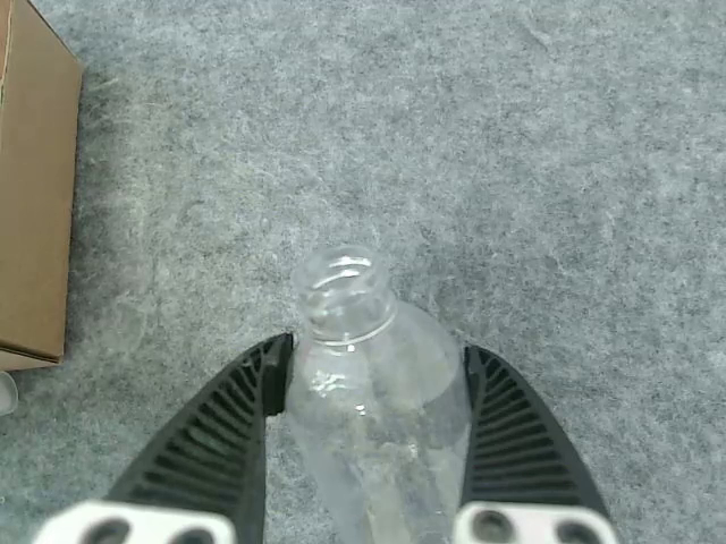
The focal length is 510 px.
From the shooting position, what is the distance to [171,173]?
9.33 inches

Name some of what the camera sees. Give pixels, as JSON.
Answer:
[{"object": "clear bottle", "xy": [373, 396]}]

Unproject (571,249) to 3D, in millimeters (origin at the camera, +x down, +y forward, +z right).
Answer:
(-10, 215, 83)

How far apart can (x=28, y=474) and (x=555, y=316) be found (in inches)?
8.58

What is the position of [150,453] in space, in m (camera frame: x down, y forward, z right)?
(0.032, 0.089, -0.039)

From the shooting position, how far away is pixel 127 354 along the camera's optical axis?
213 mm

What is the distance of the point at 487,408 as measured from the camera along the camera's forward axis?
0.11 meters

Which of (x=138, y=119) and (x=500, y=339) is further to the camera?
(x=138, y=119)

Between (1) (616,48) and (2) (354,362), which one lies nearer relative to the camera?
(2) (354,362)

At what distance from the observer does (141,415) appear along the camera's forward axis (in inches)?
8.07

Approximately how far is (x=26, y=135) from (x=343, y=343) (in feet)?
0.53

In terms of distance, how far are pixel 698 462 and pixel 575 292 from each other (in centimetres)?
7.5

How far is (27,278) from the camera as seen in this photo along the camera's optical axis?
0.625ft

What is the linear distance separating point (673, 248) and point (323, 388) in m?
0.16

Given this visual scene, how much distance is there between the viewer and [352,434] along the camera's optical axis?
13.1cm

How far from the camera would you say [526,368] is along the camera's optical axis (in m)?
0.20

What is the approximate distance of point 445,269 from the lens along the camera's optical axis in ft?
0.71

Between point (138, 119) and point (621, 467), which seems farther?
point (138, 119)
